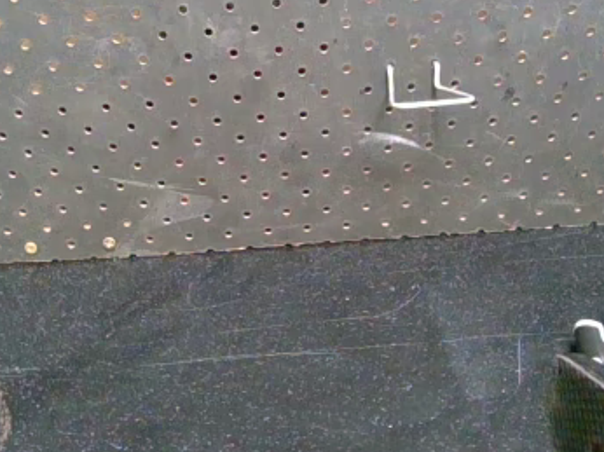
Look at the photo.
How far must I translate sideways so my jaws align with the small metal hook at (466,98)?
[1] left by 10 centimetres
[2] right by 10 centimetres

2

